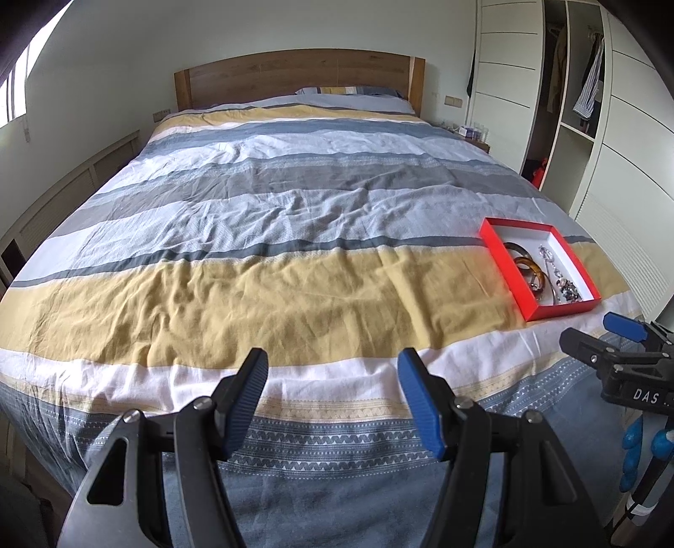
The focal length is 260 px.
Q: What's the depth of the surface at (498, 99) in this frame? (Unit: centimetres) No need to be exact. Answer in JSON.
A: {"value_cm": 125}
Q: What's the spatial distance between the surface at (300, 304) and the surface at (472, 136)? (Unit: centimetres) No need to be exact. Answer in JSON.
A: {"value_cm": 209}
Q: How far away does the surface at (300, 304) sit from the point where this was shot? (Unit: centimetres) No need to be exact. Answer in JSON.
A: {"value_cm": 29}
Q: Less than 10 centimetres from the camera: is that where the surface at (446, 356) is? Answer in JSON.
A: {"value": false}
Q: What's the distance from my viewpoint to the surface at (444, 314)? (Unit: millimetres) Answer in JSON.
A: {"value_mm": 298}
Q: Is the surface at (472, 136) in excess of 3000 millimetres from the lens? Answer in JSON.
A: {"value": false}
